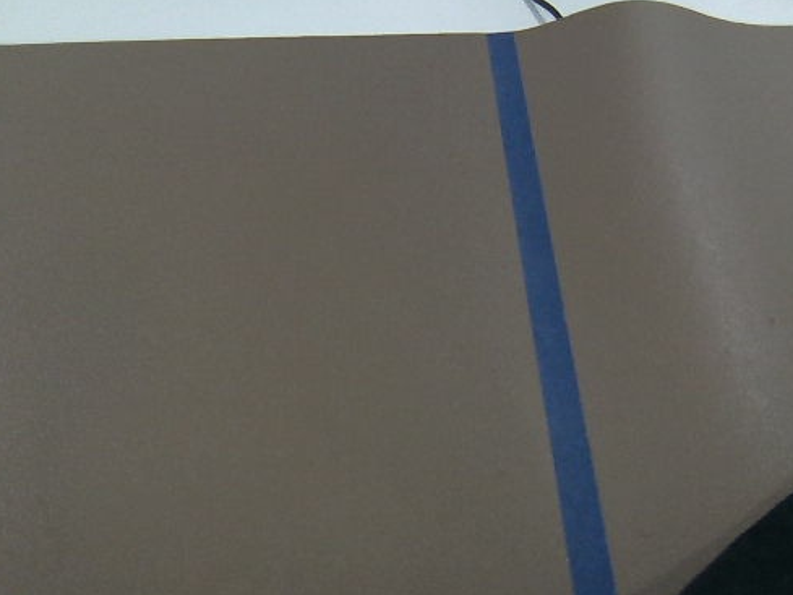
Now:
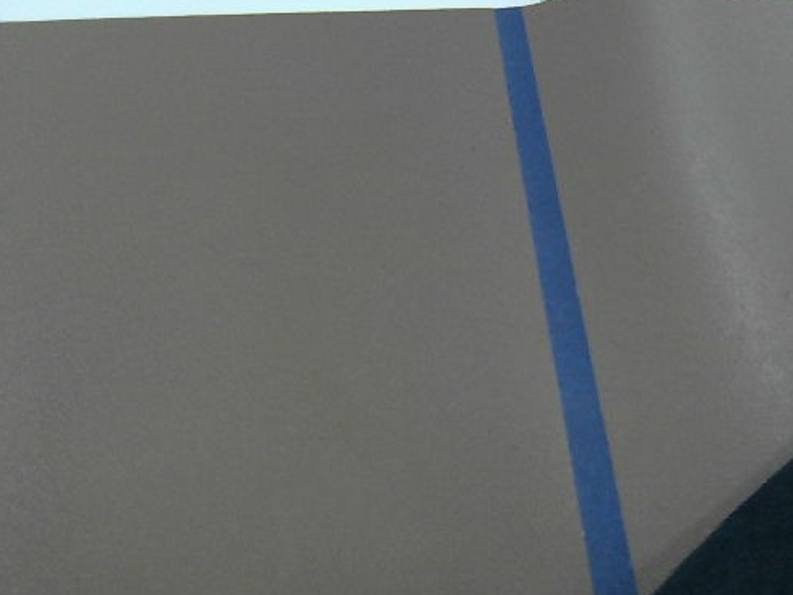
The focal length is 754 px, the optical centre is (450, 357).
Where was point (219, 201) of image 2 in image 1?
[212, 225]
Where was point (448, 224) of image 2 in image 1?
[438, 249]
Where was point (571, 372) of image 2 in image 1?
[558, 397]
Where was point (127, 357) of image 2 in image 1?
[118, 380]
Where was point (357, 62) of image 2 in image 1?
[351, 87]
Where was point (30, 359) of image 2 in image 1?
[21, 381]
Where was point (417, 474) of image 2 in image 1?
[404, 499]
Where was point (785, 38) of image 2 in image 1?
[774, 64]
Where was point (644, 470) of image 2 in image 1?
[629, 497]
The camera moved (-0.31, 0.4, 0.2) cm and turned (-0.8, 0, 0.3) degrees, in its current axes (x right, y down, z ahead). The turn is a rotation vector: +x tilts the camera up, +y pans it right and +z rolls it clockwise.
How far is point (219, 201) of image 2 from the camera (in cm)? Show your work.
Match in image 1: (212, 225)
Lens distortion: small
Without the rotation = (212, 225) rotated by (0.8, 0, -0.3) degrees = (211, 215)
Parallax in y = 215 − 201 = 14 px
Pixels from centre = 215 − 357 = -142 px
Depth = (focal length × move down − pixels from centre × move ahead) ÷ parallax = (754 × 0.4 − (-142) × 0.2) ÷ 14 = (301.6 − (-28.4)) ÷ 14 = 330 ÷ 14 = 23.6 cm
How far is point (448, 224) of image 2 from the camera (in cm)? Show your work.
Match in image 1: (438, 249)
Lens distortion: small
Without the rotation = (438, 249) rotated by (0.8, 0, -0.3) degrees = (437, 238)
Parallax in y = 238 − 224 = 14 px
Pixels from centre = 238 − 357 = -119 px
Depth = (focal length × move down − pixels from centre × move ahead) ÷ parallax = (754 × 0.4 − (-119) × 0.2) ÷ 14 = (301.6 − (-23.8)) ÷ 14 = 325.4 ÷ 14 = 23.2 cm
